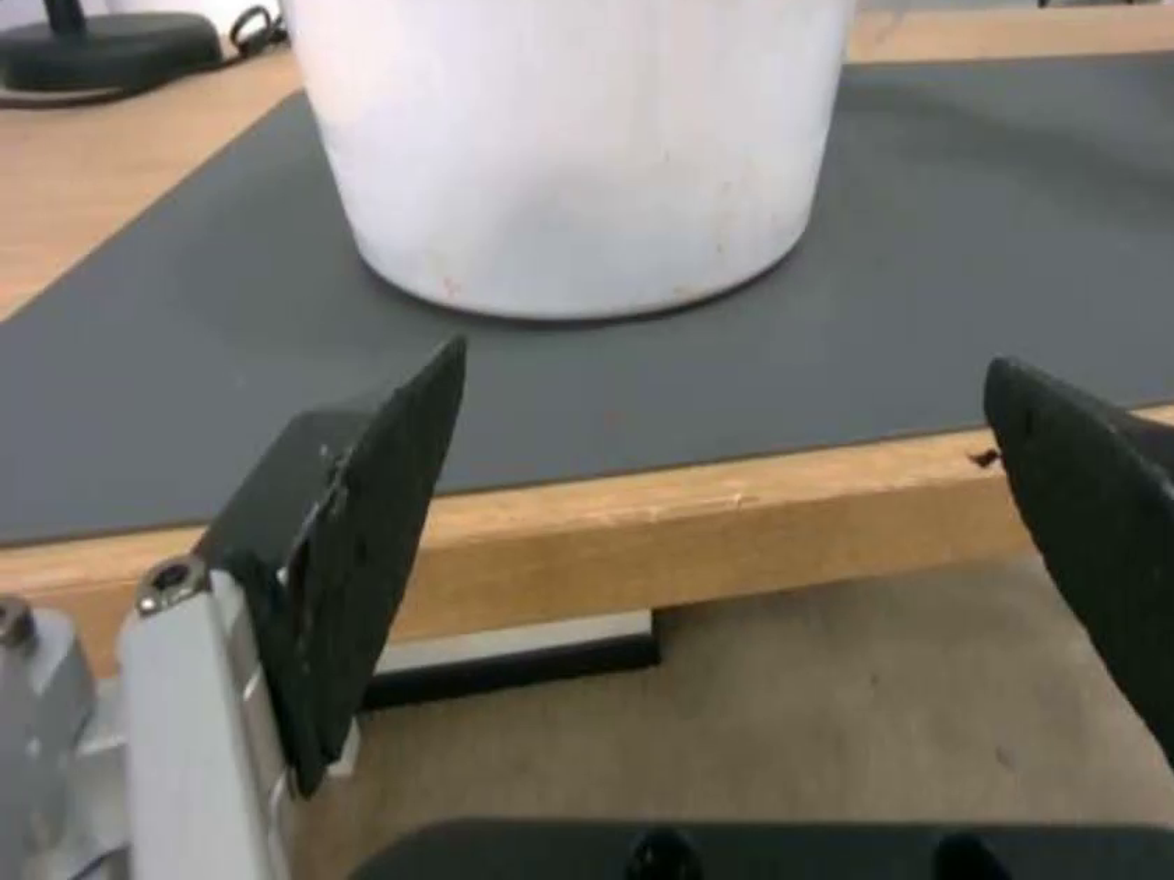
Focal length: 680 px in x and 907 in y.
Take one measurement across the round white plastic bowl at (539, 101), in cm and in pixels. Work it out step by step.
Real size: about 17.5 cm
Edges: (309, 95), (831, 110)
Apparent size = sqrt((831 - 309)^2 + (110 - 95)^2) = 522 px
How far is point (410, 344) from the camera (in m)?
0.222
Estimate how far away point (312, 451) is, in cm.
9.2
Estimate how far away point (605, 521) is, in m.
0.171
